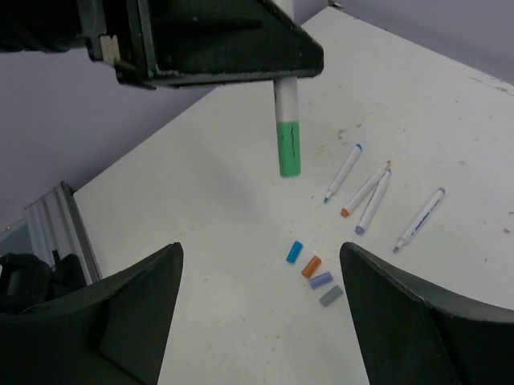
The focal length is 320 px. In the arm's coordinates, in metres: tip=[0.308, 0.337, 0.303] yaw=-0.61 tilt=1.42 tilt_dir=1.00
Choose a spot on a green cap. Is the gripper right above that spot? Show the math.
Green cap: at (287, 131)
Going straight down, the gripper lands at: (329, 326)
Error right in the picture: about 0.017 m (as if seen from straight overhead; perspective puts the point's pixel left of the landing spot)
Error up in the picture: about 0.054 m
Picture right, in the arm's axes = (cos(yaw), sin(yaw)) = (cos(-0.61), sin(-0.61)) = (0.820, -0.573)
Picture up, in the arm's axes = (-sin(yaw), cos(yaw)) = (0.573, 0.820)
Move = error right * picture right + error up * picture up = 0.017 * (0.820, -0.573) + 0.054 * (0.573, 0.820) = (0.045, 0.035) m
New position = tip + move = (0.308, 0.337) + (0.045, 0.035) = (0.353, 0.372) m
Distance to move = sqrt(0.045^2 + 0.035^2) = 0.057 m
Lined up (within 0.02 m)? 0.057 >= 0.02, so no
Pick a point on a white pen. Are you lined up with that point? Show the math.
White pen: at (411, 230)
Going straight down, the gripper lands at: (329, 326)
Error right in the picture: about 0.119 m
Error up in the picture: about 0.110 m
Picture right, in the arm's axes = (cos(yaw), sin(yaw)) = (cos(-0.61), sin(-0.61)) = (0.820, -0.573)
Picture up, in the arm's axes = (-sin(yaw), cos(yaw)) = (0.573, 0.820)
Move = error right * picture right + error up * picture up = 0.119 * (0.820, -0.573) + 0.110 * (0.573, 0.820) = (0.161, 0.022) m
New position = tip + move = (0.308, 0.337) + (0.161, 0.022) = (0.469, 0.359) m
Distance to move = sqrt(0.161^2 + 0.022^2) = 0.162 m
Lined up (within 0.02 m)? 0.162 >= 0.02, so no
